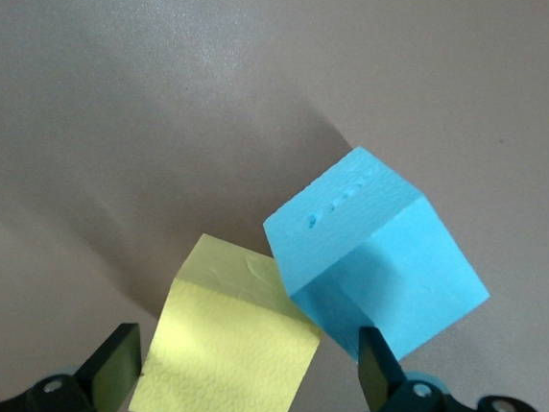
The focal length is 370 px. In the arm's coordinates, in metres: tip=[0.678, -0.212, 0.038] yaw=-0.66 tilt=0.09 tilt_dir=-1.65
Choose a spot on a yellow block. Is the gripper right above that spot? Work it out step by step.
Yellow block: pixel (227, 359)
Going straight down, the gripper lands at: (250, 345)
Offset right in the image ≈ -0.009 m
Offset up in the image ≈ 0.007 m (measured in the arm's xy plane; from this camera angle, the point appears below the landing spot)
Image right, in the arm's axes = (cos(yaw), sin(yaw)) = (cos(-0.66), sin(-0.66)) = (0.790, -0.613)
Image up, in the arm's axes = (-sin(yaw), cos(yaw)) = (0.613, 0.790)
Move = offset right × image right + offset up × image up = -0.009 × (0.790, -0.613) + 0.007 × (0.613, 0.790) = (-0.003, 0.011) m
Goal = tip + move = (0.678, -0.212) + (-0.003, 0.011) = (0.675, -0.201) m
Length of the move = √((-0.003)² + 0.011²) = 0.011 m
Lined up (within 0.02 m)? 0.011 < 0.02, so yes
